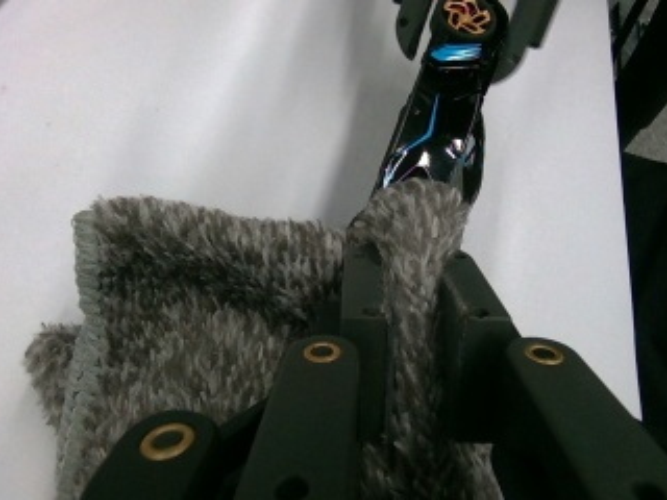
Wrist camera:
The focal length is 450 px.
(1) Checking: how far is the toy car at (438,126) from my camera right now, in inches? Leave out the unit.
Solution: 5.2
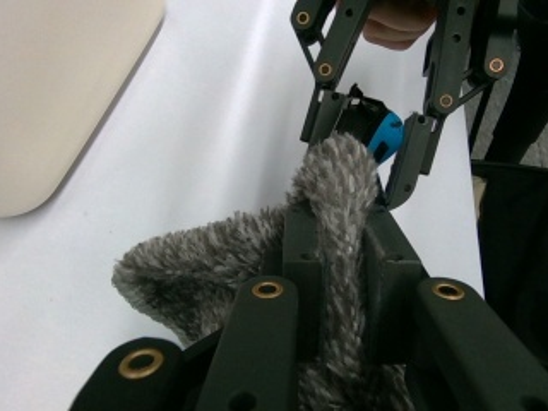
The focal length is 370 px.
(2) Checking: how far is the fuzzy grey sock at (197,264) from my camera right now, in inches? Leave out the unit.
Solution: 4.0
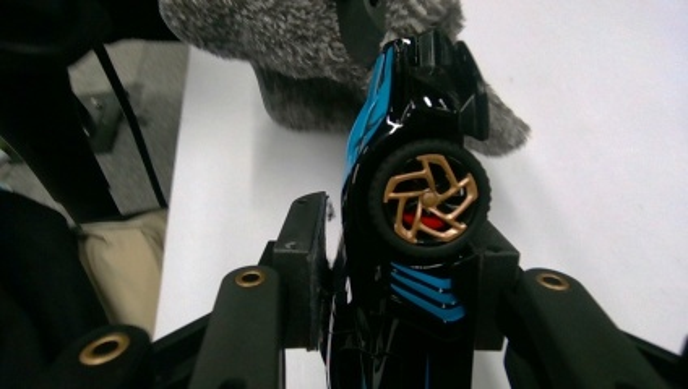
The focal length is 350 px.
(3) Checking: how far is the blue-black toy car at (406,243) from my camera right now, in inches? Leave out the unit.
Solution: 2.8
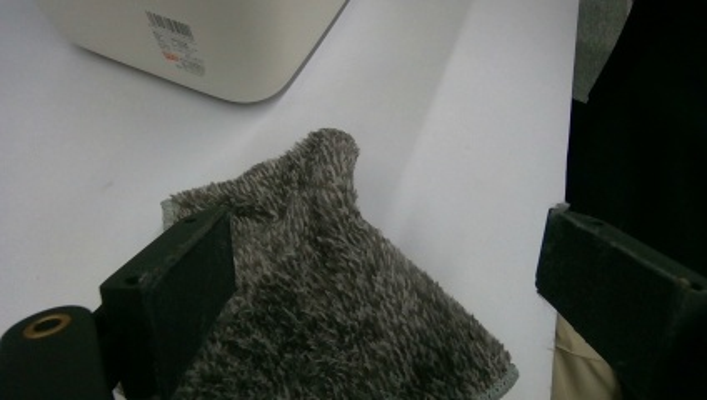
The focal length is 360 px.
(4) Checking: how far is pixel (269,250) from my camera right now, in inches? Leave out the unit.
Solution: 5.1
